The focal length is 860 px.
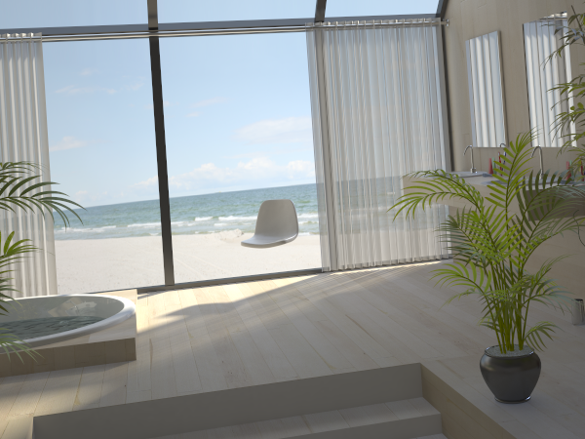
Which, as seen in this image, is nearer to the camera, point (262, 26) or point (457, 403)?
point (457, 403)

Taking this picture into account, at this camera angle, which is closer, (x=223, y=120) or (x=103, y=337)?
(x=103, y=337)

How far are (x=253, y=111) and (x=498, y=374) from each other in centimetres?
1410

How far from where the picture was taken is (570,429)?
10.9 feet

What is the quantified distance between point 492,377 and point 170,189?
1409cm

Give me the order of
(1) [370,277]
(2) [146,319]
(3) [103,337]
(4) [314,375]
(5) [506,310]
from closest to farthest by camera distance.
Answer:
(5) [506,310] → (4) [314,375] → (3) [103,337] → (2) [146,319] → (1) [370,277]

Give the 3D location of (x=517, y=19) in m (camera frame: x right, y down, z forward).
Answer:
(1.59, -1.40, 5.90)

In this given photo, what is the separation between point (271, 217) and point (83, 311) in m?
1.60

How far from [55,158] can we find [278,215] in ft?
35.2

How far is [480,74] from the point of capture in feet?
21.7

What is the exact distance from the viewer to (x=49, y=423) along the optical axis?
13.6 feet

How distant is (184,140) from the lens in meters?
17.3

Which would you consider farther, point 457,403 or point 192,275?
point 192,275

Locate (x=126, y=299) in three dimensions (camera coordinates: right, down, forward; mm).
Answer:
(-1111, 522, 6017)

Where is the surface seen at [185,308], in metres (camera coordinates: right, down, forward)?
(-0.75, 0.62, 6.34)

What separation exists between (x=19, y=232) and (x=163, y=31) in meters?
1.89

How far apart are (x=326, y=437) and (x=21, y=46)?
4.14 meters

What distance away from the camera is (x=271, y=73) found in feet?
56.7

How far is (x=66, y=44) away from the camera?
16.6m

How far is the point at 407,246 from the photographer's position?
7393 millimetres

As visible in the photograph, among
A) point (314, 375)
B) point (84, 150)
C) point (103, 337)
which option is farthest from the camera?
point (84, 150)

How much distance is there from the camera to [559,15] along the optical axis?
209 inches

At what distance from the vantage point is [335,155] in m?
7.18
